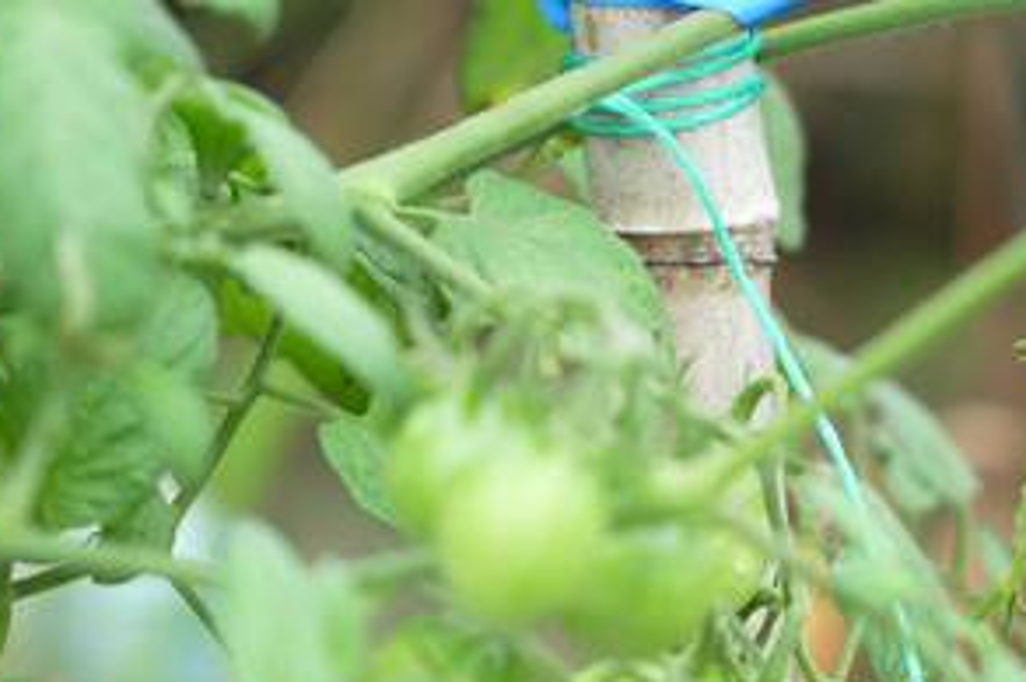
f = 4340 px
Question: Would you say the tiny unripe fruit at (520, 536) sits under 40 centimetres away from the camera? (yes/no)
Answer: No

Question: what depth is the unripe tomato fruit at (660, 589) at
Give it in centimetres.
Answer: 70.7 centimetres

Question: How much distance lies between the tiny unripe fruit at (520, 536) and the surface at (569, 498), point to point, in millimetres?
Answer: 12 millimetres

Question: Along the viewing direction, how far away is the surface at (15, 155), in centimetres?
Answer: 71.6 centimetres

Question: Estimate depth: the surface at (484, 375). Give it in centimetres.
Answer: 71.4 centimetres

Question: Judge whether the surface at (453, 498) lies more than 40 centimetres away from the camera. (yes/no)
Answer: Yes

